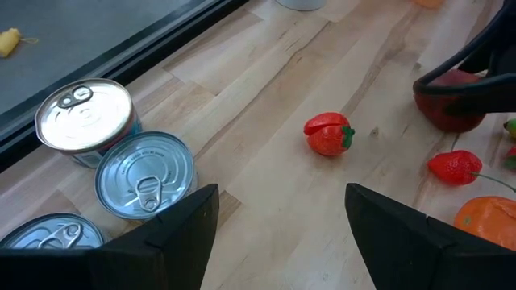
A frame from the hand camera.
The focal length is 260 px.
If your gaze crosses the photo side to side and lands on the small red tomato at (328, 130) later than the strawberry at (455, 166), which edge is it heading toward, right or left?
Left.
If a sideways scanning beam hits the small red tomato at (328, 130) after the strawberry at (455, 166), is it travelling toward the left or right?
Left.
